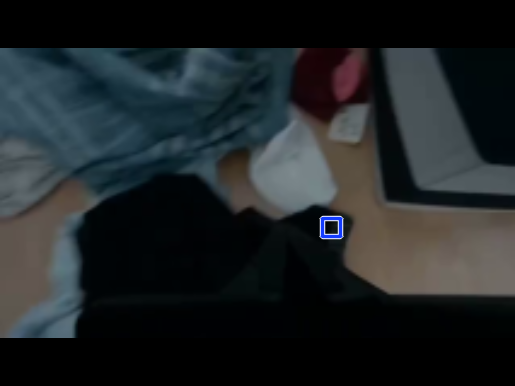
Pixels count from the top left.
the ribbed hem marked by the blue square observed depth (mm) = 248
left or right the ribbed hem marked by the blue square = right
